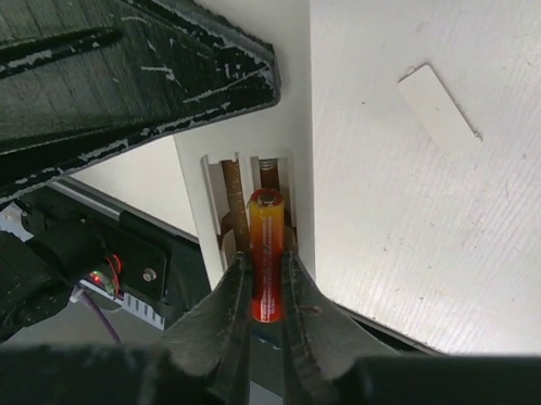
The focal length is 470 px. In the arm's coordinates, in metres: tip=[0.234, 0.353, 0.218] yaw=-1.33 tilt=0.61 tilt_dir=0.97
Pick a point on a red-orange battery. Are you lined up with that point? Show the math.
Red-orange battery: pixel (266, 224)
Where the gripper would land if lowered straight down: (399, 115)
Error right in the picture ≈ 0.005 m (measured in the arm's xy plane; from this camera angle, the point appears left of the landing spot)
Error up in the picture ≈ 0.020 m (measured in the arm's xy plane; from this camera angle, the point appears below the landing spot)
Picture right, in the arm's axes = (cos(yaw), sin(yaw)) = (cos(-1.33), sin(-1.33)) = (0.238, -0.971)
Picture up, in the arm's axes = (-sin(yaw), cos(yaw)) = (0.971, 0.238)
Move = error right × picture right + error up × picture up = 0.005 × (0.238, -0.971) + 0.020 × (0.971, 0.238) = (0.021, 0.000) m
New position = tip + move = (0.234, 0.353) + (0.021, 0.000) = (0.255, 0.353) m
Length of the move = √(0.021² + 0.000²) = 0.021 m
Lined up (within 0.02 m)? 0.021 ≥ 0.02, so no
